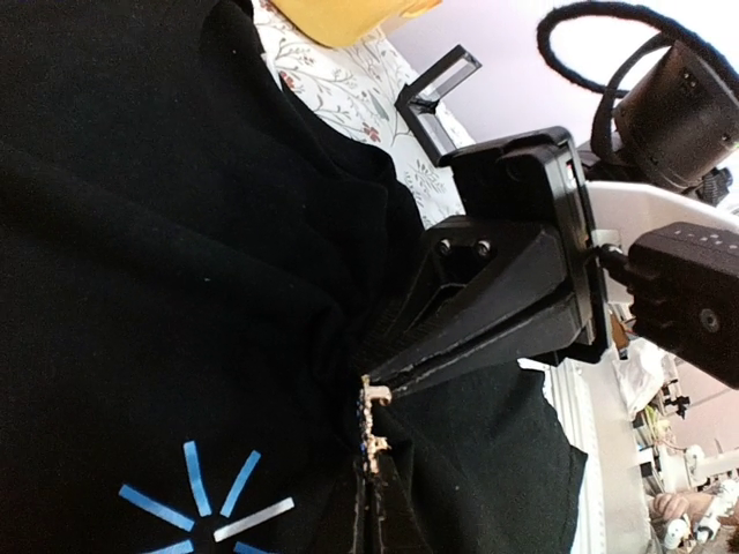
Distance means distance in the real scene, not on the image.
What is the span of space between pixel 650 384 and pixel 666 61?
2.279ft

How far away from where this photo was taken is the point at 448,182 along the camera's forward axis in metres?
0.333

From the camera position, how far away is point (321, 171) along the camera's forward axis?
175 mm

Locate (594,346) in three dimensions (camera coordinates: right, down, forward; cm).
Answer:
(9.9, 3.3, 15.0)

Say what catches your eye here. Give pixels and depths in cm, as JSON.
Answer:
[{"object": "edge-on brooch", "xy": [366, 421], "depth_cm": 9.6}]

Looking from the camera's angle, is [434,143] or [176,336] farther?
[434,143]

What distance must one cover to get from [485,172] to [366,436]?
4.12 inches

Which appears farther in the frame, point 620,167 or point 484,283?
point 620,167

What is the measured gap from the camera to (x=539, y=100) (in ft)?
1.649

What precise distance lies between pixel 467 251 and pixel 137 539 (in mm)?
138

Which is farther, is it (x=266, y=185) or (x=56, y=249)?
(x=266, y=185)

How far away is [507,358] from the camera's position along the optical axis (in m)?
0.125

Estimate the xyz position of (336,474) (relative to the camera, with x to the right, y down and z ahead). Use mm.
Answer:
(-10, 66, 117)

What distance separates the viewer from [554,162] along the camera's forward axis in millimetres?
116

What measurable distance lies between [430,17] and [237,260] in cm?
48.0

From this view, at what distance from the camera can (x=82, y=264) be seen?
3.34 inches

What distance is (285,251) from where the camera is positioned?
0.471 feet

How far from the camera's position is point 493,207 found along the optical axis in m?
0.147
